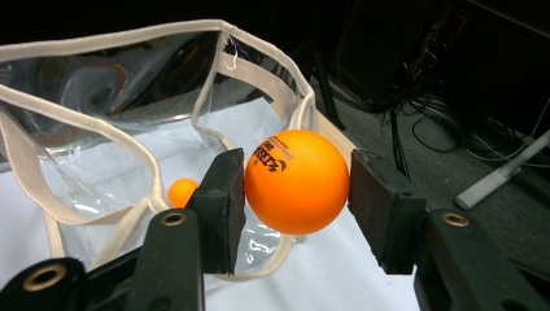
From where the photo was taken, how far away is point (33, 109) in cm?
19.2

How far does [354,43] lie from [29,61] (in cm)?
151.2

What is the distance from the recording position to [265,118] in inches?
19.81

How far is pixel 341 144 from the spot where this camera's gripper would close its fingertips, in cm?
42.1

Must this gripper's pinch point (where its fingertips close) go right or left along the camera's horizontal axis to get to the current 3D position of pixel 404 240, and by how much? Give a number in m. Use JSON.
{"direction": "right", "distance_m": 0.025}

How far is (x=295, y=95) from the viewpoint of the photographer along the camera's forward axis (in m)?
0.29

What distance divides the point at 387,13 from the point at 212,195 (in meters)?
1.52

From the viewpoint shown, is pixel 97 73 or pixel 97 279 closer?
pixel 97 279

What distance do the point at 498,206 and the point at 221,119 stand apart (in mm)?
1401

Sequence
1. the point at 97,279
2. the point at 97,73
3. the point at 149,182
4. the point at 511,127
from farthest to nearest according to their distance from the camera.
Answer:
the point at 511,127, the point at 149,182, the point at 97,73, the point at 97,279

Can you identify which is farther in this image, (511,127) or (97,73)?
(511,127)

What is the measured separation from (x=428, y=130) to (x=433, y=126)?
6.1 cm

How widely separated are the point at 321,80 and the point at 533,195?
3.848 feet

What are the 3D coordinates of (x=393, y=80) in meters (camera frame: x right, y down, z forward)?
(0.649, -0.404, 1.532)

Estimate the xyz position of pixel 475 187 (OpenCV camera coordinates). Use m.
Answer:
(0.930, 0.149, 1.295)

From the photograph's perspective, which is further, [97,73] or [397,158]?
[397,158]

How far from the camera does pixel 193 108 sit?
0.38 metres

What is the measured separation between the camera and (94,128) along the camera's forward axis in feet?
0.65

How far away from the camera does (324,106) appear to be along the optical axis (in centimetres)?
156.1

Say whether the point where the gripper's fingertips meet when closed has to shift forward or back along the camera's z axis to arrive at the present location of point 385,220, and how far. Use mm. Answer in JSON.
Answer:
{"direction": "back", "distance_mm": 39}

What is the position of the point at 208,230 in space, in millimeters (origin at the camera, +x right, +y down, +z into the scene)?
(-17, 19, 72)

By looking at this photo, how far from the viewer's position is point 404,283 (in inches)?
13.26

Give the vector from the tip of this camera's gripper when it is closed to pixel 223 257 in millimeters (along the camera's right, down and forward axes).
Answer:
(-22, 20, -38)

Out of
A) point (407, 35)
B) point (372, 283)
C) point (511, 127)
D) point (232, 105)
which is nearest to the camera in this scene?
point (372, 283)

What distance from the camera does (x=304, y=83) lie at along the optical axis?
0.23m

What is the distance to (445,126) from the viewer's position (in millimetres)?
1624

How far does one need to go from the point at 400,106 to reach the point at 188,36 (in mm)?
1617
